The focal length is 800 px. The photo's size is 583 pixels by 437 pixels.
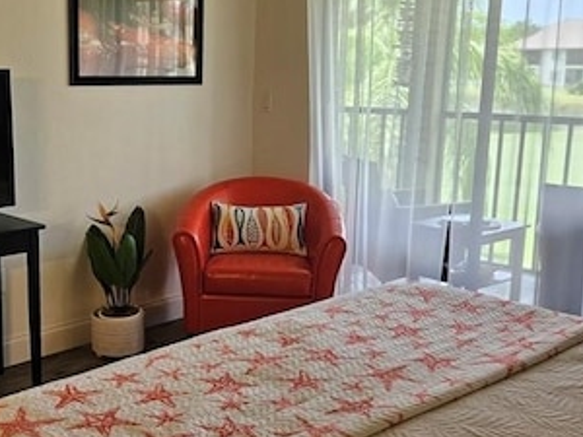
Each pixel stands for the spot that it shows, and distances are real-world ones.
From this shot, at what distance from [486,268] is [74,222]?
2031 millimetres

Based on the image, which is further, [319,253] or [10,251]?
[319,253]

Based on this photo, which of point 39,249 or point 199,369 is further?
point 39,249

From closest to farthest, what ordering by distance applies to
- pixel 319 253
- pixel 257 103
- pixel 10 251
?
pixel 10 251 < pixel 319 253 < pixel 257 103

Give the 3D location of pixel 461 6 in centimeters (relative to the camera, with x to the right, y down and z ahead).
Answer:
(77, -98, 391)

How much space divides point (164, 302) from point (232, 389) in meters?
2.56

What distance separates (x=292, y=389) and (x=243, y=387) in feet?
0.40

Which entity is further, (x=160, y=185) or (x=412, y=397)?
(x=160, y=185)

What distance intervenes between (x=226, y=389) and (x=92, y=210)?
2233 millimetres

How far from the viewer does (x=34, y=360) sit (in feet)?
11.2

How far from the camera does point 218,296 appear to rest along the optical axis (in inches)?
150

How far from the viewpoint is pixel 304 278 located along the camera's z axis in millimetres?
3822

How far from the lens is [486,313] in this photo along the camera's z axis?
8.84 feet

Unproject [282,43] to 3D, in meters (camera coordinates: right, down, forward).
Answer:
(-0.06, -0.99, 4.61)

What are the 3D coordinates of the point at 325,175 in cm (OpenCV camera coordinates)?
(17, -23, 447)

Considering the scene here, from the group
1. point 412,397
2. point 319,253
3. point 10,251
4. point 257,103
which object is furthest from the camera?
point 257,103

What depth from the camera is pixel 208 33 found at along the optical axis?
14.7ft

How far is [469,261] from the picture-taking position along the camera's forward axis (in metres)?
4.06

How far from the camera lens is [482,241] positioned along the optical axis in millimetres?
3998

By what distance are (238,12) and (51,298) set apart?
1954 millimetres

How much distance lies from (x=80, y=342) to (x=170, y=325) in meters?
0.58

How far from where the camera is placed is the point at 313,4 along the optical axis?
4380 millimetres

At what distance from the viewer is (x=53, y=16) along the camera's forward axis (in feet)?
12.0
